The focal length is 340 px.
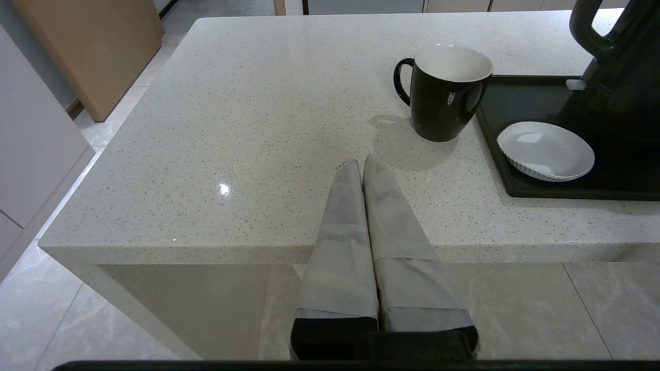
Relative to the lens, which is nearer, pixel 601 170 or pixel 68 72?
pixel 601 170

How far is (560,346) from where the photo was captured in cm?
100.5

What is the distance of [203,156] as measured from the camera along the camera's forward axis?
44.2 cm

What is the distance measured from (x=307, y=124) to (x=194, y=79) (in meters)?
0.244

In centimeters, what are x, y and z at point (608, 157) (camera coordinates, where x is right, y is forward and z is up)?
(34.8, 41.1, 4.1)

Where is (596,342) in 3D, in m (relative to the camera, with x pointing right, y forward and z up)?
(0.819, 1.008, -0.464)

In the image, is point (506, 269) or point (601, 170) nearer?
point (601, 170)

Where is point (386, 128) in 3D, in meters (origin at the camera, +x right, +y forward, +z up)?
(0.082, 0.471, 0.087)

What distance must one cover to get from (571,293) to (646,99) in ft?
3.130

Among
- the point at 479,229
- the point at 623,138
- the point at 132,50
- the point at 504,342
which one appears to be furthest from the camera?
the point at 132,50

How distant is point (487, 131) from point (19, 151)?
1.693 metres

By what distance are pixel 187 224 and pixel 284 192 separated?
4.42 inches

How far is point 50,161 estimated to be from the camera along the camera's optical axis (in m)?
1.469

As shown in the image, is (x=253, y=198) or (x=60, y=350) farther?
(x=60, y=350)

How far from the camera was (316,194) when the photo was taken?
39.1cm

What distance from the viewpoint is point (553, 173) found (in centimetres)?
39.1

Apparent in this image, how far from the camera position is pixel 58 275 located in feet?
4.235

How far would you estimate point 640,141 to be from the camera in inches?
16.21

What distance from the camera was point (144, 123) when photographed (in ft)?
1.622

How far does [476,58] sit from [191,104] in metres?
0.416

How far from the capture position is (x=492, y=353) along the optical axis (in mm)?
1003

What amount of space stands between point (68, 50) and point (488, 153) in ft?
6.689

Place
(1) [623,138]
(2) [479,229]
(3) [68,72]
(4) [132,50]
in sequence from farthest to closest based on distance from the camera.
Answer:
(4) [132,50]
(3) [68,72]
(1) [623,138]
(2) [479,229]
